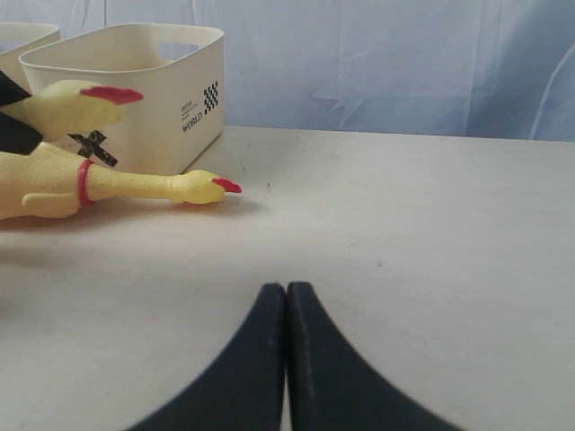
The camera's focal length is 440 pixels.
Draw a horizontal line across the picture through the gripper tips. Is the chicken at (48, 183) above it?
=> yes
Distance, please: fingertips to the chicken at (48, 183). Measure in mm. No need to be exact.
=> 409
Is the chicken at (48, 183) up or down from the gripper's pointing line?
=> down
